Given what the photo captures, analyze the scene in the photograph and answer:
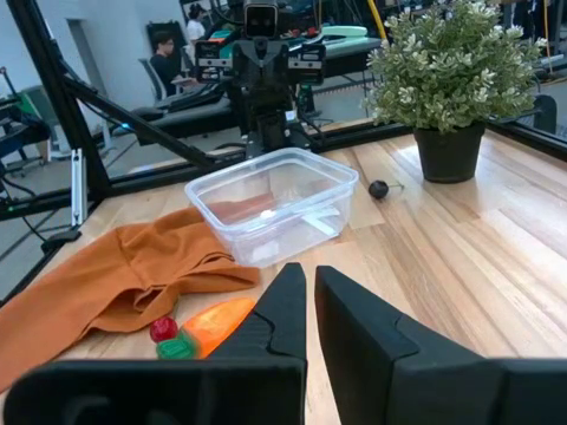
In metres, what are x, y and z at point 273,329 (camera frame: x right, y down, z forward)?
(-0.002, 0.021, 0.067)

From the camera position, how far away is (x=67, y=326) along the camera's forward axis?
0.373m

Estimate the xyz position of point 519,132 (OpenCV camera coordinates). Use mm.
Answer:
(361, -122, 609)

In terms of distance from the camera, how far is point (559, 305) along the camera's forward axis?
0.993 ft

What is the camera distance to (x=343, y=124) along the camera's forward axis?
2.691 feet

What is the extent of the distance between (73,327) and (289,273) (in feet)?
1.170

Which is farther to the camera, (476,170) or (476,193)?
(476,170)

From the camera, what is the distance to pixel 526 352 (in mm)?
270

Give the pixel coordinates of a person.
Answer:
[167,53]

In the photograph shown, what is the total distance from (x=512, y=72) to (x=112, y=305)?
0.481m

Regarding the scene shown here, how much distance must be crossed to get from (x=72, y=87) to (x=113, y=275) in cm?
39.1

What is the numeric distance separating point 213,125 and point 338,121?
1.232 ft

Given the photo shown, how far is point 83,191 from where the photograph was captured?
0.666 meters

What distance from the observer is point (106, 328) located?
0.355m

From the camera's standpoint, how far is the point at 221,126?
1049 millimetres

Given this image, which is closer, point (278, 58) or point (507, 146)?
point (278, 58)

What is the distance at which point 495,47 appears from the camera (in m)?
0.418

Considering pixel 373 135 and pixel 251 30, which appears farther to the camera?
pixel 373 135
